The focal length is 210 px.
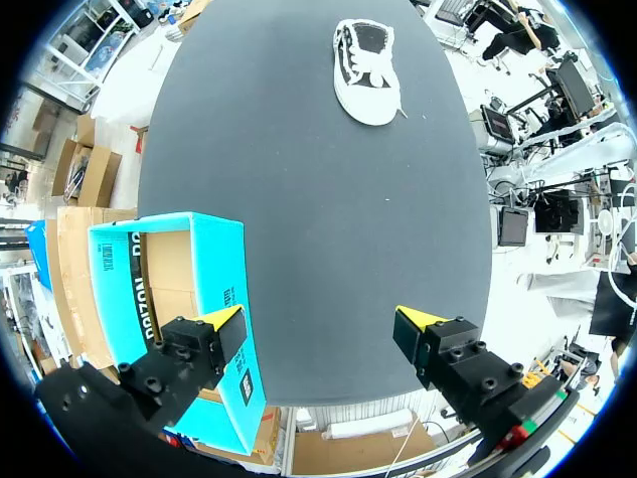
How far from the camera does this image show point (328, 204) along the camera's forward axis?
0.313 metres

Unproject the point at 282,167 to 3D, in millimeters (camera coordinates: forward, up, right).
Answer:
(310, 109, -56)

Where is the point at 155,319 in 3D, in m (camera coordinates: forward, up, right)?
(0.301, -0.158, -0.316)

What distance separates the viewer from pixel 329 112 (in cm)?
30.8

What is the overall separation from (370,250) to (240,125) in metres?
0.299

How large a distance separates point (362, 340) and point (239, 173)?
33.8cm

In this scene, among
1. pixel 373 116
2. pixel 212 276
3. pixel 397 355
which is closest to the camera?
pixel 212 276

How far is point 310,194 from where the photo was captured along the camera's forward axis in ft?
1.023

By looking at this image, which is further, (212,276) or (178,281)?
(178,281)

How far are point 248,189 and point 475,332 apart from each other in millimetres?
323

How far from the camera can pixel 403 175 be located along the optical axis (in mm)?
312

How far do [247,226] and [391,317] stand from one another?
27.3cm

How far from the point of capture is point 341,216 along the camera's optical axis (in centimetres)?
31.3

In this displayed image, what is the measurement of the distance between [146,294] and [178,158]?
0.258 meters

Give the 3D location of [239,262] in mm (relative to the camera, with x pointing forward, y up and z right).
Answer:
(288, -33, -113)

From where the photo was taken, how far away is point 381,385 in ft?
1.066

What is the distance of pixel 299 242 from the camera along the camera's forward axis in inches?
12.36

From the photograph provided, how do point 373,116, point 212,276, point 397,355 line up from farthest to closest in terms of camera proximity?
point 397,355 > point 373,116 > point 212,276

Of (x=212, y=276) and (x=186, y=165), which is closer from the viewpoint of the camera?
(x=212, y=276)

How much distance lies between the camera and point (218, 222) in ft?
0.739

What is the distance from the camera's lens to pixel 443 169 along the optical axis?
1.027 feet

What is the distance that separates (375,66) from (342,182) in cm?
19.6
